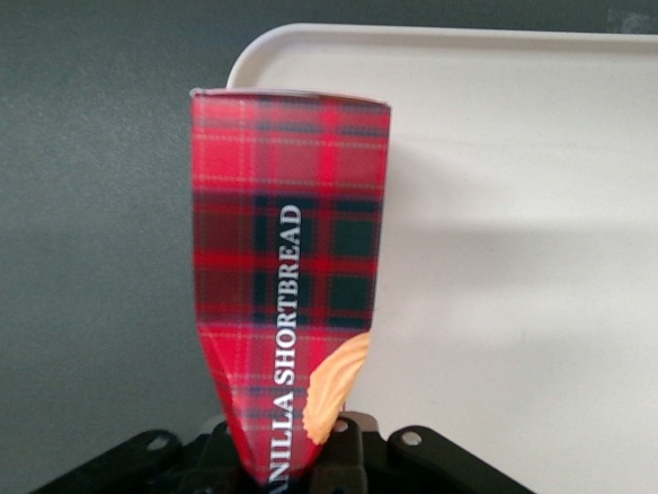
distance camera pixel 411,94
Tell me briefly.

Around 20.4 centimetres.

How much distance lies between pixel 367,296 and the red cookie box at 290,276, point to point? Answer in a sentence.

It comes to 1.9 centimetres.

